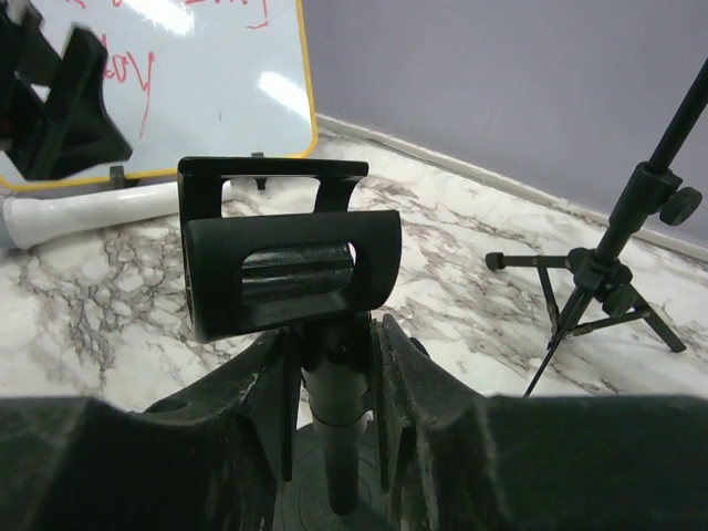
1. Would the gripper's fingertips pass the small knob located at (684, 201) on a forward move of 190 mm?
[1] No
[2] Yes
[2]
2. In a straight line, is the black mic tripod located at (601, 277) more than 100 mm from where the gripper's fingertips are?
[1] Yes
[2] No
[1]
3. Can you say whether moving the gripper left would take it toward the small knob located at (684, 201)?
[1] Yes
[2] No
[2]
